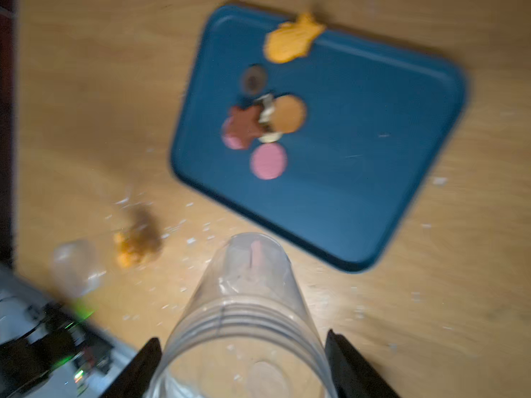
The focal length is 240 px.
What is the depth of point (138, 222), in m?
0.409
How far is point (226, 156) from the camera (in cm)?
33.0
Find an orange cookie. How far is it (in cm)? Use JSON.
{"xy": [288, 118], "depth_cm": 28.6}
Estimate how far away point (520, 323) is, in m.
0.235
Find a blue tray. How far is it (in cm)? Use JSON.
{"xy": [383, 97], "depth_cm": 25.4}
